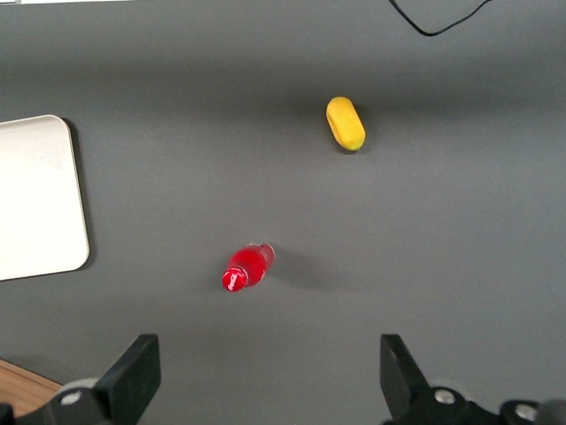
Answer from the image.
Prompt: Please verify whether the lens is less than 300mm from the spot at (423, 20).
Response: No.

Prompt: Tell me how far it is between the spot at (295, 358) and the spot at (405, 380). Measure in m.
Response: Approximately 0.580m.

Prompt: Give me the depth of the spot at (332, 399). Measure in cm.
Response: It's 65.6cm away.

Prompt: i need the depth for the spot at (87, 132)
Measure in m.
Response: Depth: 0.664m.

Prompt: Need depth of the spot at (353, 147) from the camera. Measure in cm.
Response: It's roughly 58.4cm from the lens.

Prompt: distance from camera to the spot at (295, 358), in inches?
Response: 25.8in from the camera.

